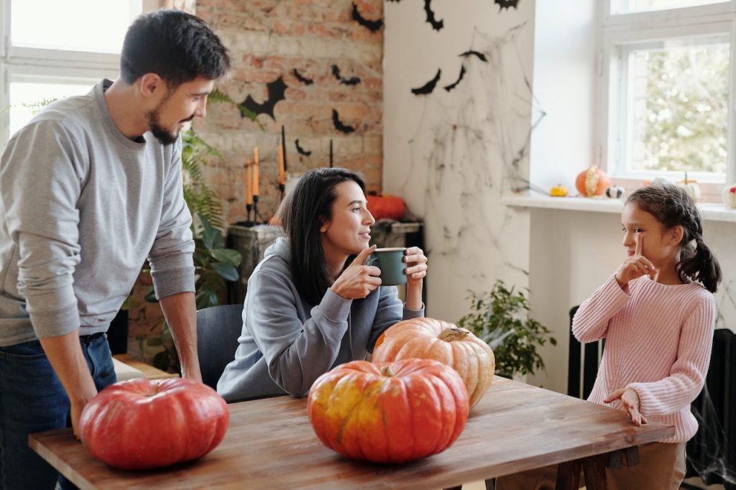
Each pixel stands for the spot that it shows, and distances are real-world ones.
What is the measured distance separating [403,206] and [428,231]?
0.59 feet

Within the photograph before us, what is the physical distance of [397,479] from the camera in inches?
52.1

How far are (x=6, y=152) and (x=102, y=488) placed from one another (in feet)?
2.03

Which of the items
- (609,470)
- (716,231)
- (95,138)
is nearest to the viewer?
(95,138)

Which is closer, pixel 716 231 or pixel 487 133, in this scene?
pixel 716 231

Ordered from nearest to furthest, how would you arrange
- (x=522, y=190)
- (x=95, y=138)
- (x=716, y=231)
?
(x=95, y=138), (x=716, y=231), (x=522, y=190)

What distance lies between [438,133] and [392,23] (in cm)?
68

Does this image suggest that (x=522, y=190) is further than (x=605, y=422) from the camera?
Yes

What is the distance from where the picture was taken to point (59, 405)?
5.44ft

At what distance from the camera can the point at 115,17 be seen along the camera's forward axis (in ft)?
13.2

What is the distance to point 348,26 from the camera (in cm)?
426

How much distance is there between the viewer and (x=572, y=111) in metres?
3.59

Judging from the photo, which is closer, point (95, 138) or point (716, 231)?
point (95, 138)

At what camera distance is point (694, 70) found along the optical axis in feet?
10.7

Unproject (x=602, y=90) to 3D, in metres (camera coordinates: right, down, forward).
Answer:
(0.99, -0.65, 3.61)

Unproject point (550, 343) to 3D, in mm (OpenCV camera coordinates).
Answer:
(768, 417, 3629)

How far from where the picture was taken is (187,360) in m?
1.88

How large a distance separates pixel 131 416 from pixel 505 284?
258cm

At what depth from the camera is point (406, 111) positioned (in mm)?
4250

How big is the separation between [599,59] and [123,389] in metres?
2.80

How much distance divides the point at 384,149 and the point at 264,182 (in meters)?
0.70

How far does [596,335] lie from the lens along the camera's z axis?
221cm

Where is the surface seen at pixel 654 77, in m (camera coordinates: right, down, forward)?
(1.15, -0.67, 3.45)
